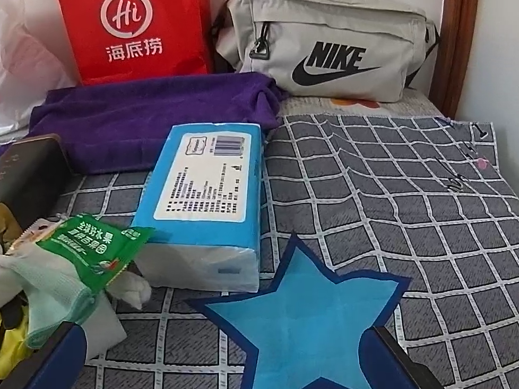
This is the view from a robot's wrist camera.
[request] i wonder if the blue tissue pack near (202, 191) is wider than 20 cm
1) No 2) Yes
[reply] 1
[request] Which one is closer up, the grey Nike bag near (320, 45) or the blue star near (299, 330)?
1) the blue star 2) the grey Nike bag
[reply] 1
